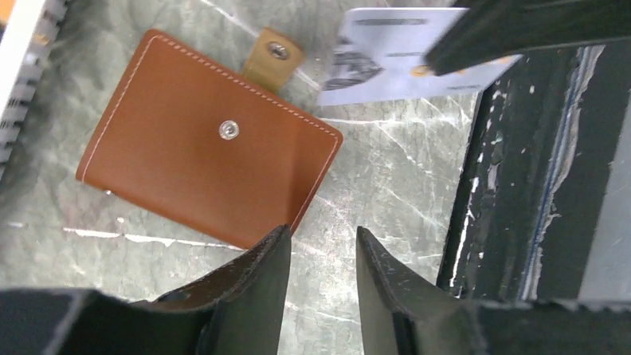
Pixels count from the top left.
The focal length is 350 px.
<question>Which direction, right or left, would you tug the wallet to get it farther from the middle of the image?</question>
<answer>left</answer>
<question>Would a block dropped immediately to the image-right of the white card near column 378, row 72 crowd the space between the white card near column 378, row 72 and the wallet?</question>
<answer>no</answer>
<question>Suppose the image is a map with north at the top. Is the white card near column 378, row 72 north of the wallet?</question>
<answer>yes</answer>
